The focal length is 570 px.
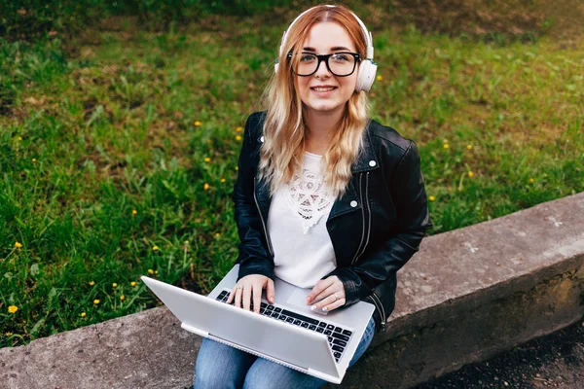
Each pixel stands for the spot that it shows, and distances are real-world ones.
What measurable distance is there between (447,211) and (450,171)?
505mm

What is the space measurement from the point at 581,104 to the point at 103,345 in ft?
12.8

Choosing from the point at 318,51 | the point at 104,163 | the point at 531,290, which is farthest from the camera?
the point at 104,163

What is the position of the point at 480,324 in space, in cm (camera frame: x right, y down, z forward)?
(90, 62, 276)

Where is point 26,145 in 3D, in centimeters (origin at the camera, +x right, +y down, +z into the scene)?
(-160, -30, 346)

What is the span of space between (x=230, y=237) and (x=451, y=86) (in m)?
2.45

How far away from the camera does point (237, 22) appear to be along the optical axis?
5.21 metres

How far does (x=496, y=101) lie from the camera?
175 inches

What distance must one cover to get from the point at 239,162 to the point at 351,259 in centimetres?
61

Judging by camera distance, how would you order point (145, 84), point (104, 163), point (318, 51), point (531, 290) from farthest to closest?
point (145, 84) > point (104, 163) > point (531, 290) > point (318, 51)

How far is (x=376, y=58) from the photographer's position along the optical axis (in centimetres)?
481

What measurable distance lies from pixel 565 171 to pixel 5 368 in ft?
11.0

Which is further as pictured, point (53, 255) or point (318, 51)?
point (53, 255)

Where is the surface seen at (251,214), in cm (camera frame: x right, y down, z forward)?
(-17, 8, 236)

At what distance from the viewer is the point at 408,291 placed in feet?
8.55

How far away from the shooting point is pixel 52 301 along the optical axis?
2654mm

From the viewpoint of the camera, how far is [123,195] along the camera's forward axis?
323 centimetres

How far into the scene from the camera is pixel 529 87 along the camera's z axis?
15.2ft

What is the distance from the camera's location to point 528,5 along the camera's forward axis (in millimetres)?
5941

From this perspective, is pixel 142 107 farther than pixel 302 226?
Yes

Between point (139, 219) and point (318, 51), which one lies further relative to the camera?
point (139, 219)

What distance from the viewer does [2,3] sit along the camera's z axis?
4609 mm

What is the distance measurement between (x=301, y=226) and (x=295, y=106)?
1.49 ft
